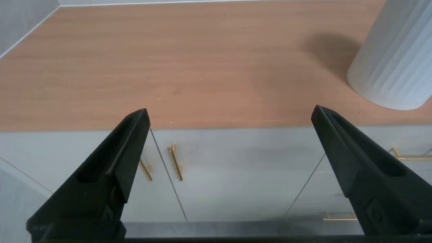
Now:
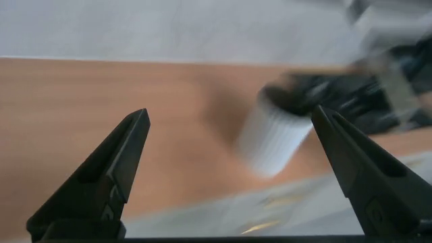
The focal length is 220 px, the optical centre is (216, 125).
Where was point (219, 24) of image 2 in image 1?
out of view
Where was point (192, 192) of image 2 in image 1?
[291, 114]
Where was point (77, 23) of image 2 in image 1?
out of view
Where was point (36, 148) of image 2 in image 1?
[145, 64]
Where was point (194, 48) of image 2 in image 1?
out of view
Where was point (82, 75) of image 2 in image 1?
[185, 16]
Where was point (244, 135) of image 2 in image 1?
[366, 52]
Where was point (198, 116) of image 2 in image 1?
[300, 48]
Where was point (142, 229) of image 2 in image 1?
[232, 156]
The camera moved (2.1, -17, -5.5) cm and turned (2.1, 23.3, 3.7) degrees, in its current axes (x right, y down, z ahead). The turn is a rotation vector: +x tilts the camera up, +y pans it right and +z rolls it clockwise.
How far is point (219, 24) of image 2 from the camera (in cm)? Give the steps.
Same point in image 1: out of view, so can't triangulate
Depth by eye ≈ 87.9 cm
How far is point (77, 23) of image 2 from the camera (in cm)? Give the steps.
Same point in image 1: out of view, so can't triangulate
Depth by eye ≈ 71.2 cm
